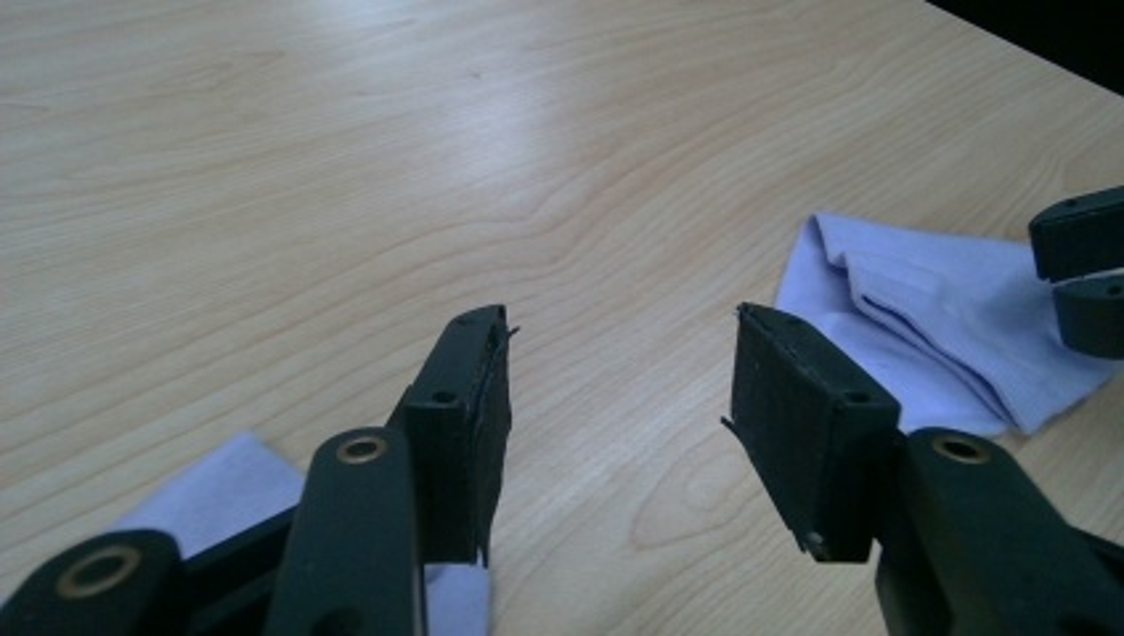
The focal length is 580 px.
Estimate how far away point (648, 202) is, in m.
0.237
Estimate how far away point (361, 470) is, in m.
0.065
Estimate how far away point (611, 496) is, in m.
0.162
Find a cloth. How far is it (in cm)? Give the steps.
Pixel: (931, 303)
Opposite edges: (842, 218), (1047, 418)
Apparent span = √((1047 - 842)² + (418 - 218)²) = 286 px
True span ≈ 9.6 cm
Depth = focal length × true span / apparent span = 580 × 9.6 / 286 = 19.5 cm
